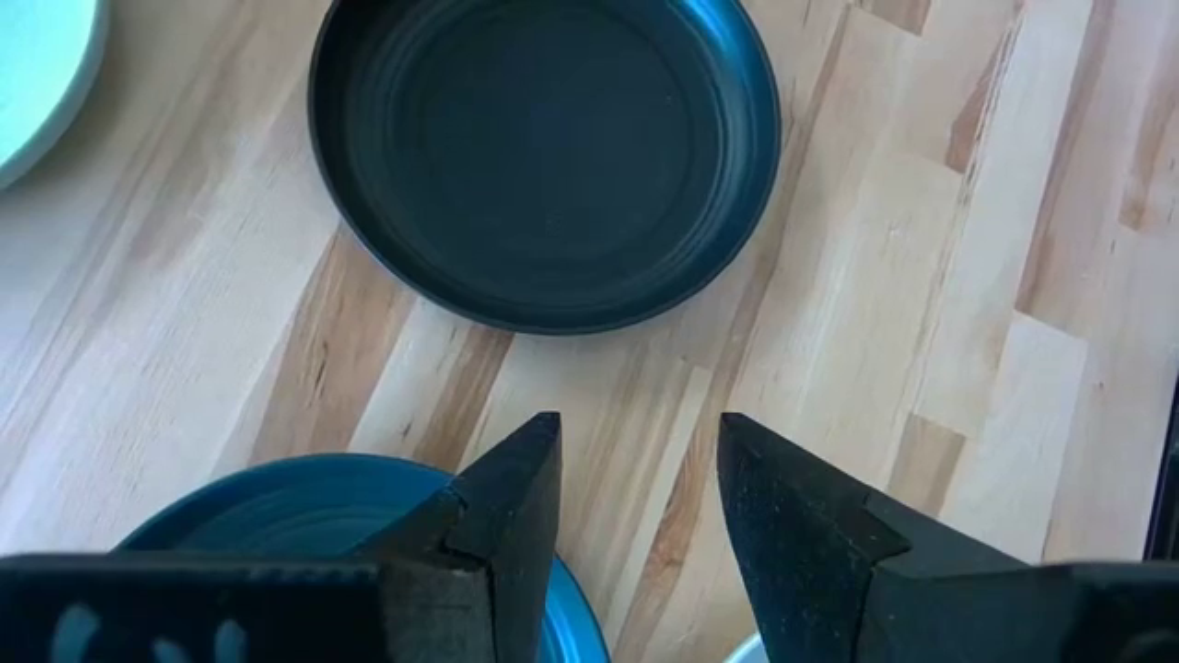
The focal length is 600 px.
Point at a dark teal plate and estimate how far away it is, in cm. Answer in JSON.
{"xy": [301, 507], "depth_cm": 22.0}
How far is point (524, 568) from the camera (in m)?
0.071
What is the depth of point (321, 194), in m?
0.256
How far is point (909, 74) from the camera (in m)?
0.307
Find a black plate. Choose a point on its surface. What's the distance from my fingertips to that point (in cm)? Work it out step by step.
Where the fingertips would meet: pixel (648, 441), depth: about 11.0 cm
Black plate: pixel (546, 131), depth: about 26.9 cm
Ahead = object depth - fingertip depth = 26.9 - 11.0 = 15.9 cm
Right of the fingertips: about -3.1 cm
Down from the fingertips: about -11.2 cm
Total distance = sqrt(ahead^2 + right^2 + down^2) = sqrt(15.9^2 + (-3.1)^2 + (-11.2)^2) = 19.7 cm
